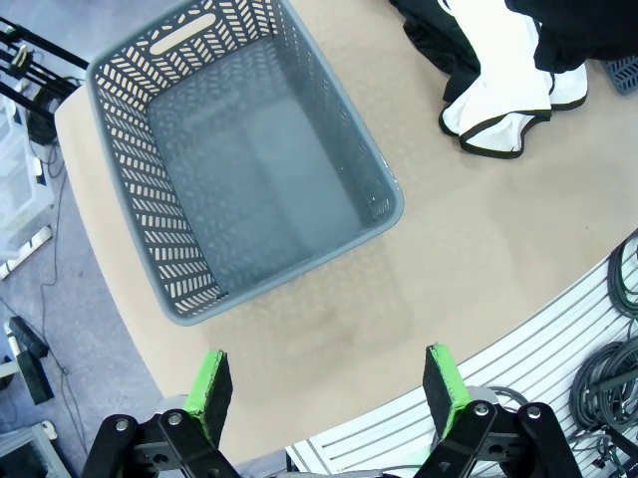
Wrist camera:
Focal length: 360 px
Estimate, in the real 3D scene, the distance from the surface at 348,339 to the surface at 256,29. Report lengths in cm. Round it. Around 39 centimetres.
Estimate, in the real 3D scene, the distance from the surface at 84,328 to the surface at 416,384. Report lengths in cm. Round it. Around 152 centimetres.
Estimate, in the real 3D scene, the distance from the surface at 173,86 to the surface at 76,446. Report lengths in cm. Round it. Around 189 centimetres.
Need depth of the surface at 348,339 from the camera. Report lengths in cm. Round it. 40 centimetres from the camera.
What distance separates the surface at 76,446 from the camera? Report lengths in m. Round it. Its depth is about 1.34 metres.
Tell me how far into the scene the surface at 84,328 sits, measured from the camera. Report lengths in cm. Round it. 135 centimetres from the camera.
